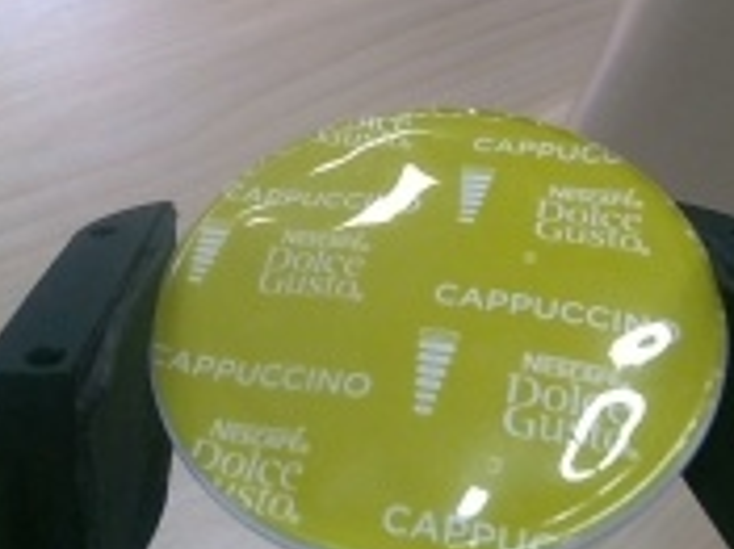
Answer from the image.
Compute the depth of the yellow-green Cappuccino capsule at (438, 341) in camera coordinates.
0.078 metres
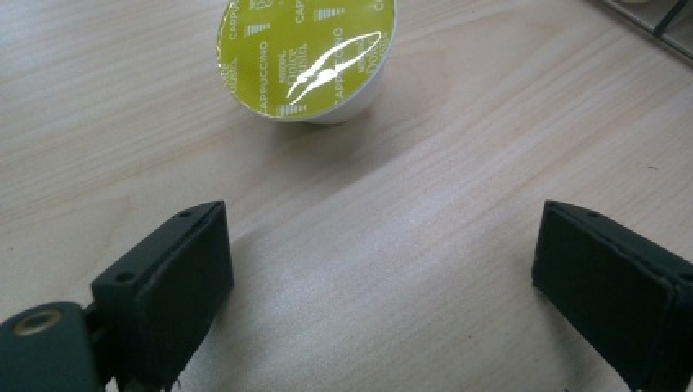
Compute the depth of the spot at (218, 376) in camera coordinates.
0.094 metres
